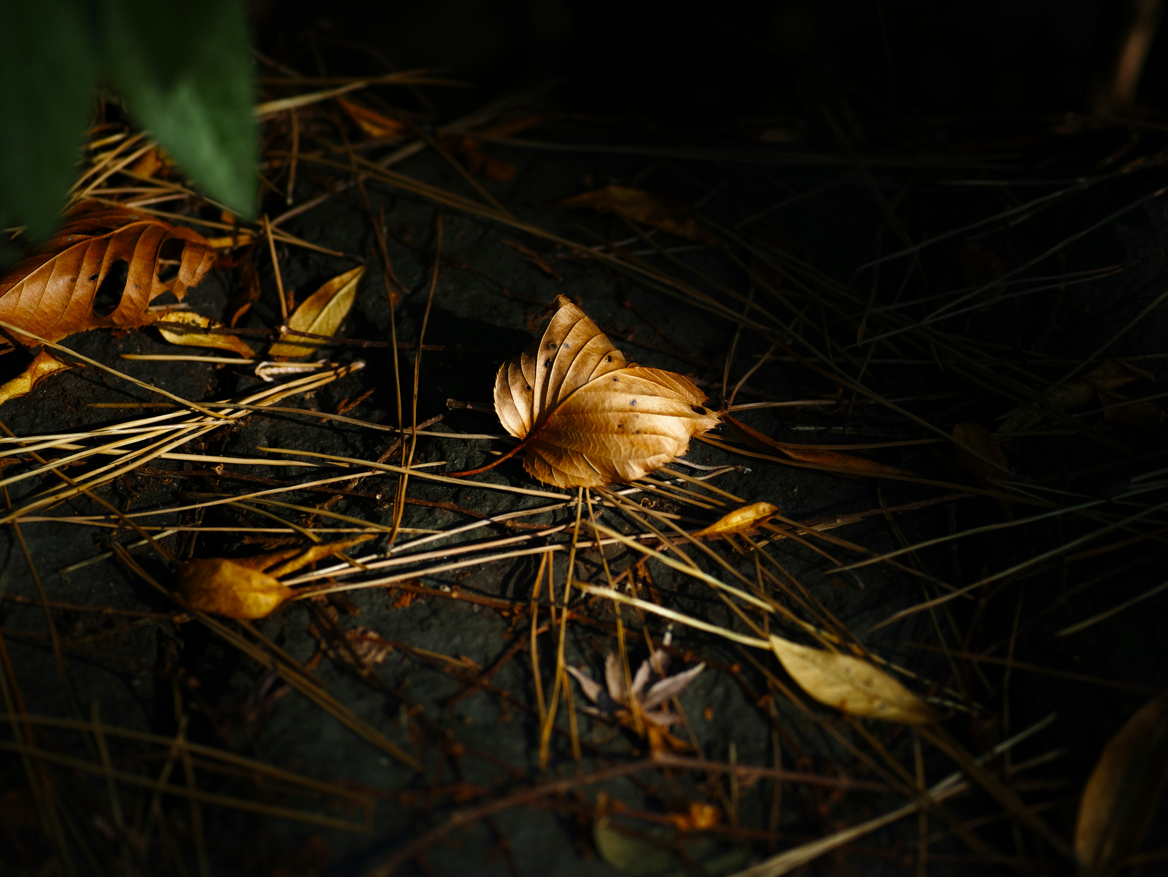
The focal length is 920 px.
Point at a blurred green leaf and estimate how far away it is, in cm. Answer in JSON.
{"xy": [196, 98], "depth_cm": 18.4}
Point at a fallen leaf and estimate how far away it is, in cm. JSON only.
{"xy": [592, 407], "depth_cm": 25.3}
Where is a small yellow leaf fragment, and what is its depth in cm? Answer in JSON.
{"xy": [851, 683], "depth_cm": 22.5}
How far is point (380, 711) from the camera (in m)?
0.224
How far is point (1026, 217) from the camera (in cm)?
33.1
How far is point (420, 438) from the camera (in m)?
0.275
